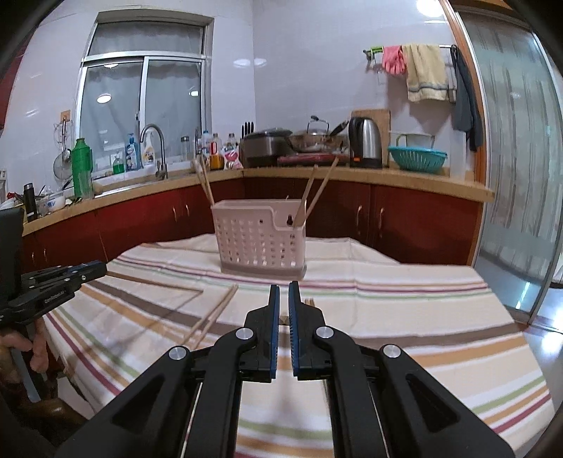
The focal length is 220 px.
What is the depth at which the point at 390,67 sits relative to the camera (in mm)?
757

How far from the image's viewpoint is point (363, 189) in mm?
686

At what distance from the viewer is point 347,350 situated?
6.5 centimetres

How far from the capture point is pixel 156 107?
124.6cm

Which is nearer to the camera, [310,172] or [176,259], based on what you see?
[176,259]

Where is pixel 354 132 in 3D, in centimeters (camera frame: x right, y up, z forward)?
(29.1, 42.7, 77.2)

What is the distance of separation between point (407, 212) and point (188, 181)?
909mm

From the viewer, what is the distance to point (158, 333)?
275 mm

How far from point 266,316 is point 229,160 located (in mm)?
1384

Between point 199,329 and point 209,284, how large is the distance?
0.133 metres

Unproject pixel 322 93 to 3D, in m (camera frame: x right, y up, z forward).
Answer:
(0.276, 0.991, 1.227)

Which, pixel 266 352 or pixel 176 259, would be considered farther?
pixel 176 259

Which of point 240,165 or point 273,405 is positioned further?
point 240,165

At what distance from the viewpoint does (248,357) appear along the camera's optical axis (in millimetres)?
69

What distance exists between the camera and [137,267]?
18.95 inches

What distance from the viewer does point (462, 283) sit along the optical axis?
336 millimetres

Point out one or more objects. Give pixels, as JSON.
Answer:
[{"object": "window", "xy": [141, 102]}]

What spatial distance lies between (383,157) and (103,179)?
1712mm
